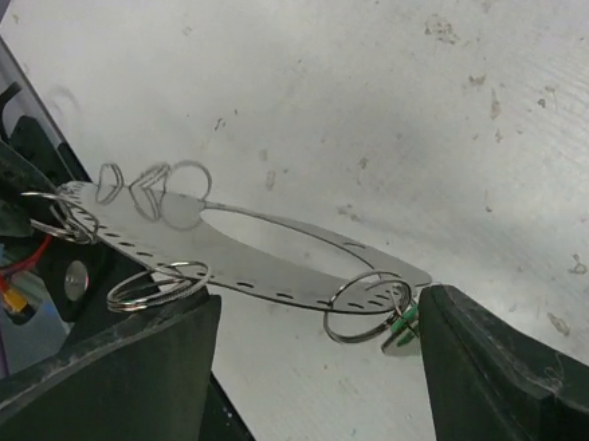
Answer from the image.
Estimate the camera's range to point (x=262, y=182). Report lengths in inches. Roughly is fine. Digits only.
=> 13
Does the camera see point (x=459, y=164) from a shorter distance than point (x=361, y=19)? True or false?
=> True
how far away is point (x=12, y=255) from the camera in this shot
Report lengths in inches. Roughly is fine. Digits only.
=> 19
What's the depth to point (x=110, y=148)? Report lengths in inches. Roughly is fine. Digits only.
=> 18
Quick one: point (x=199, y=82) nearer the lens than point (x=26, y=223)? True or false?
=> False
